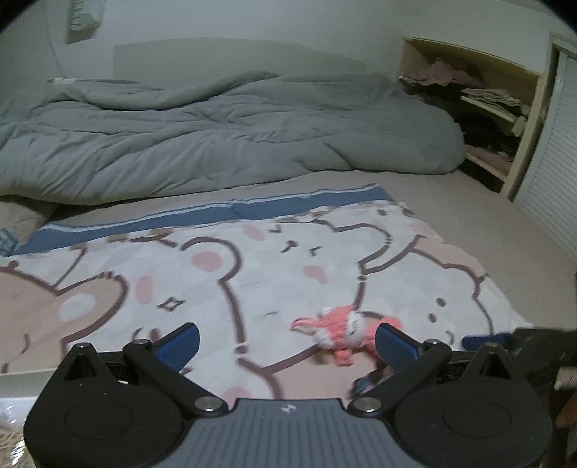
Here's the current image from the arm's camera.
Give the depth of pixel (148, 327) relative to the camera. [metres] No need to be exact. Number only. 0.30
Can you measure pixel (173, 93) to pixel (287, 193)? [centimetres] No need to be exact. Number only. 56
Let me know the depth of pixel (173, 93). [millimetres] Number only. 703
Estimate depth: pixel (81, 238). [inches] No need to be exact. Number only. 15
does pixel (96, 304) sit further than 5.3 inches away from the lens yes
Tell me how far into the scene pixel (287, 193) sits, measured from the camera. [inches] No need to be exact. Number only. 25
